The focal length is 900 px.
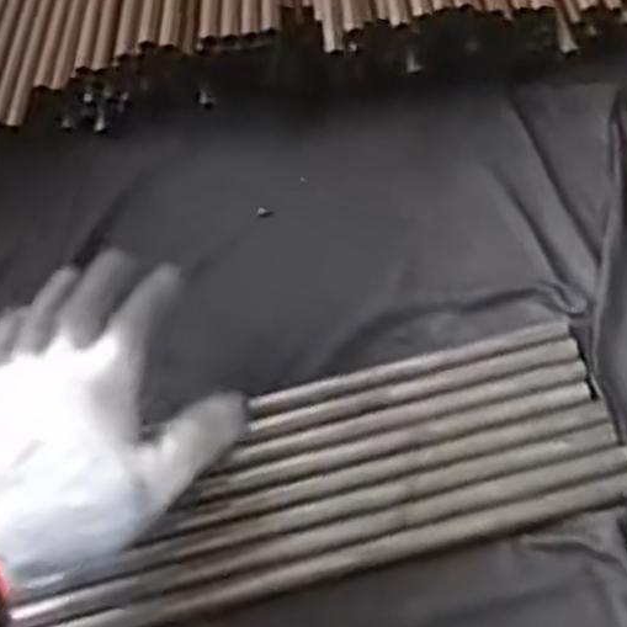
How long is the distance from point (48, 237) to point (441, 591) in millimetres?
367

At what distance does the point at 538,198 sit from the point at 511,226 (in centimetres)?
3.0

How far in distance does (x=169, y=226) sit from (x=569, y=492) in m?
0.31

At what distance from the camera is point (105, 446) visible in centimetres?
43.7

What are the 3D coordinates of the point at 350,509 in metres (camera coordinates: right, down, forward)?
(0.022, 0.101, 0.496)

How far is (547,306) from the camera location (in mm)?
539

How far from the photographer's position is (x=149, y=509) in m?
0.45

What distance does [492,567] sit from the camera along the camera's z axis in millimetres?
471

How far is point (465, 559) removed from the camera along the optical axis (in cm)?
47.6

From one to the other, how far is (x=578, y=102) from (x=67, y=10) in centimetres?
42.5

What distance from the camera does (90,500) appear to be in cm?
42.8

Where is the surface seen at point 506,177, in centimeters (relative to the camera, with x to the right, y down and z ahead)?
(13.4, -9.3, 60.8)

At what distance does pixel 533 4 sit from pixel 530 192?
0.14 m

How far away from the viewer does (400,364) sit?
53.8 centimetres

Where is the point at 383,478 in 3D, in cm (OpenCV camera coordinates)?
(4.0, 8.7, 50.1)

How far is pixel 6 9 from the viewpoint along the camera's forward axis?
2.586 feet

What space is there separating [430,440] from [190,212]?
23.9 centimetres

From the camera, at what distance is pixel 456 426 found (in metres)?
0.51
